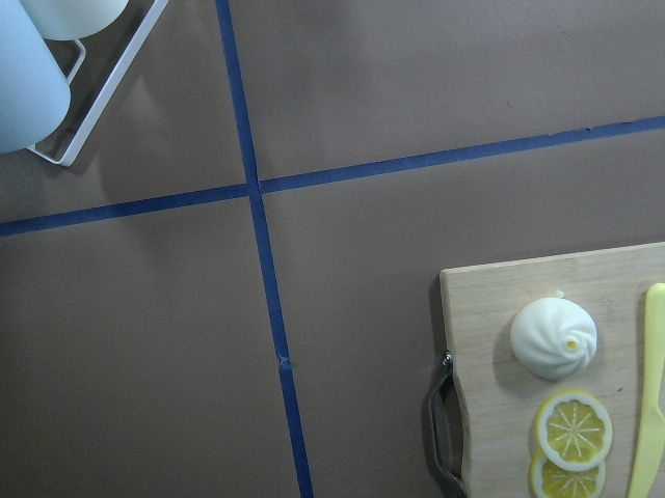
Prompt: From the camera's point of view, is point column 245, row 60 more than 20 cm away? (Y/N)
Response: Y.

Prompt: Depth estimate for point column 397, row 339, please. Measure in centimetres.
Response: 37.5 cm.

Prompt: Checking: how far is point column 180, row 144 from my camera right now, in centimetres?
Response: 36.6 cm.

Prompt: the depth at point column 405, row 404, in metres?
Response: 0.375 m.

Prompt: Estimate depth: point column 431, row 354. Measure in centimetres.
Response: 37.6 cm.

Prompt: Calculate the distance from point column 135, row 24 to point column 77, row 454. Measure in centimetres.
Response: 32.8 cm.

